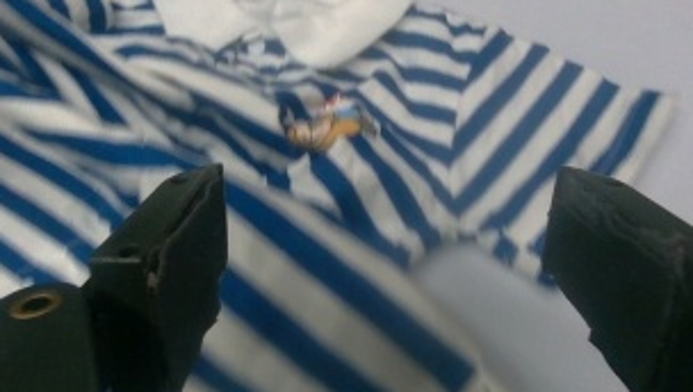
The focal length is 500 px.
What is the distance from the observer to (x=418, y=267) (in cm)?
18.1

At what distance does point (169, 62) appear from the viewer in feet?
0.65

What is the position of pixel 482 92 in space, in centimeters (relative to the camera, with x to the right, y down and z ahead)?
(6.2, -4.8, 22.8)

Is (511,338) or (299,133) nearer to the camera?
(511,338)

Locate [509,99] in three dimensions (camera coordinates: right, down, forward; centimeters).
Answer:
(7.5, -4.5, 22.6)

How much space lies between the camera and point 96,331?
6.4cm

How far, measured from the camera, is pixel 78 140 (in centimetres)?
20.1

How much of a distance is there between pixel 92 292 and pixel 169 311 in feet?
0.04

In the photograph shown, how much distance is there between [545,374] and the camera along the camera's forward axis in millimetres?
165

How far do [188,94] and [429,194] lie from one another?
0.10 meters

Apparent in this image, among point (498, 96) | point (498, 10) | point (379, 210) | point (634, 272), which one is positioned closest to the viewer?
point (634, 272)

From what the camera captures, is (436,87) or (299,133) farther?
(436,87)

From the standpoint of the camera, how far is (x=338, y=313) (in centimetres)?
17.0

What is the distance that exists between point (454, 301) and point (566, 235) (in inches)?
3.44

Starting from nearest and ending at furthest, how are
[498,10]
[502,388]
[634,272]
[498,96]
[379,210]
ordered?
[634,272] → [502,388] → [379,210] → [498,96] → [498,10]

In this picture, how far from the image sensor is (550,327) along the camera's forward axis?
0.17m

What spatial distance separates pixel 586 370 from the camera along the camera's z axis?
0.17 meters

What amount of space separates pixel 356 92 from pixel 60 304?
179 mm

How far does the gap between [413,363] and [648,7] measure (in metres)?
0.24

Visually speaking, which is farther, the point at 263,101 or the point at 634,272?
the point at 263,101

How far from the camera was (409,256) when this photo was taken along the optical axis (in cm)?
18.2

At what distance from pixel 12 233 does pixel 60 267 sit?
0.03 metres

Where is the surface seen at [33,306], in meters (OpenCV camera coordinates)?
(-0.042, 0.015, 0.066)
